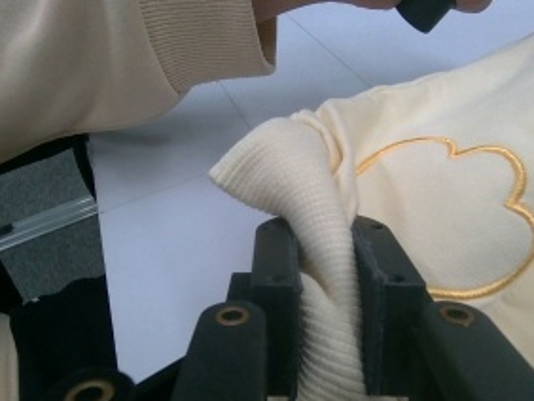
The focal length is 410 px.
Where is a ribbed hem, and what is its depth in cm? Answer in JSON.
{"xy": [211, 44], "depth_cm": 20.9}
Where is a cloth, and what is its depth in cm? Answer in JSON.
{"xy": [508, 156], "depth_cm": 12.9}
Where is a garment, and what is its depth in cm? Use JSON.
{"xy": [16, 74], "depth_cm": 20.6}
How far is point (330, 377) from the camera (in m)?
0.079
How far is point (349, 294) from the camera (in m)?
0.085
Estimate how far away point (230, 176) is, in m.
0.101
